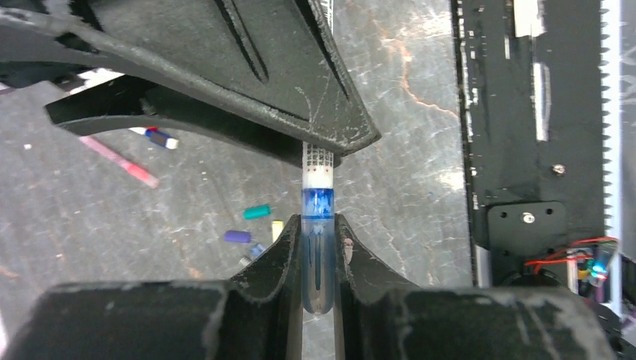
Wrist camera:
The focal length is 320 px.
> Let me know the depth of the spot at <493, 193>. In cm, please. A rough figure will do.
32 centimeters
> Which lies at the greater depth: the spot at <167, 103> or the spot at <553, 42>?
the spot at <553, 42>
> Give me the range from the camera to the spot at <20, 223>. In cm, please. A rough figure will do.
47 centimeters
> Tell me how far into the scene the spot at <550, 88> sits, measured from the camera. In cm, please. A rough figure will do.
30 centimeters
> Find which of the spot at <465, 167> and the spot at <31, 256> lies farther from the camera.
the spot at <31, 256>
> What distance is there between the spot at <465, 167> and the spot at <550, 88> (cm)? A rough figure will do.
10 centimeters
